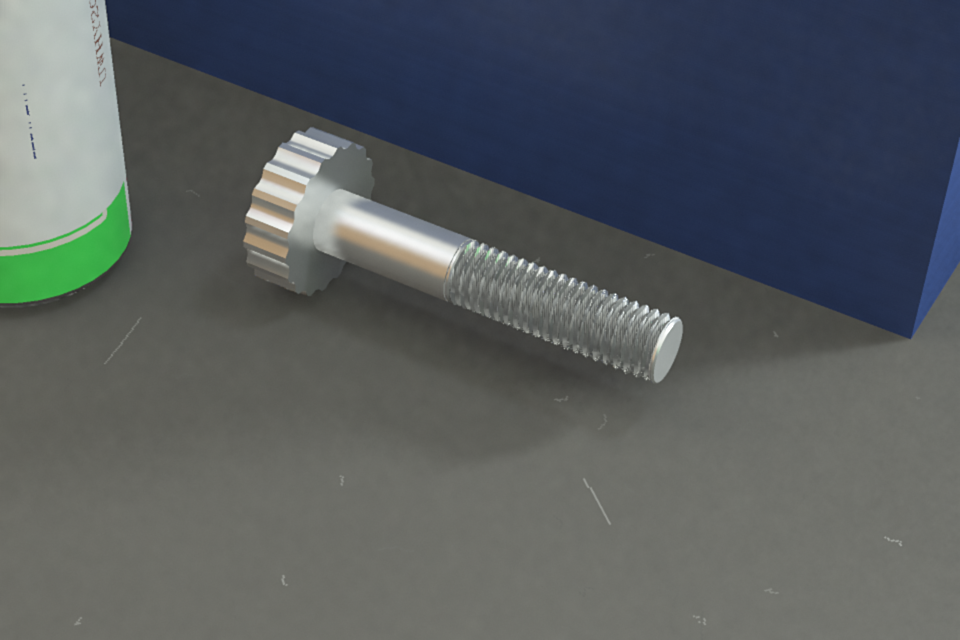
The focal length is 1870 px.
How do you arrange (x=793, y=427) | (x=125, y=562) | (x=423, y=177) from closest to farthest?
(x=125, y=562) < (x=793, y=427) < (x=423, y=177)

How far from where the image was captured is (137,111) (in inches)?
19.99

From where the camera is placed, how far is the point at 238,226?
471 millimetres

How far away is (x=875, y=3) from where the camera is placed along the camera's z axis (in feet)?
1.309

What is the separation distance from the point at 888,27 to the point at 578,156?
0.095 metres

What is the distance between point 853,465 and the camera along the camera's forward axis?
0.414m

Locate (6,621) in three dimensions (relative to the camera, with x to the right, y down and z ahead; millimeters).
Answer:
(-95, 60, 375)

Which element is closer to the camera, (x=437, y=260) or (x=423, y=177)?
(x=437, y=260)

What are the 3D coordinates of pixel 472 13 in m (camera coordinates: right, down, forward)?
(-0.002, -0.075, 0.459)

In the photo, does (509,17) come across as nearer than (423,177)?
Yes

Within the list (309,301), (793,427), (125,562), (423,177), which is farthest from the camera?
(423,177)

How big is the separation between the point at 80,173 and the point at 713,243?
15.4 centimetres

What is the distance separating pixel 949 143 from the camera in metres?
0.409

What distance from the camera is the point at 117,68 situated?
52.3 centimetres

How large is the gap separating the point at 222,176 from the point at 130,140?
0.098 feet

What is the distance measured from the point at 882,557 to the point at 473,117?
158 millimetres

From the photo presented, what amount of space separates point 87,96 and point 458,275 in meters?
0.092

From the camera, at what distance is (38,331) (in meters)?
0.440

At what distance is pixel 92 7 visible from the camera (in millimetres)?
409

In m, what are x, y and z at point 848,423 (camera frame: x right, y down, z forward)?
(0.084, 0.023, 0.424)

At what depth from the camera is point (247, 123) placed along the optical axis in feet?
1.657

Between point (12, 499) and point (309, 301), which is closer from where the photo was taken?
point (12, 499)

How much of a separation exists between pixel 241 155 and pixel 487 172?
2.58 inches
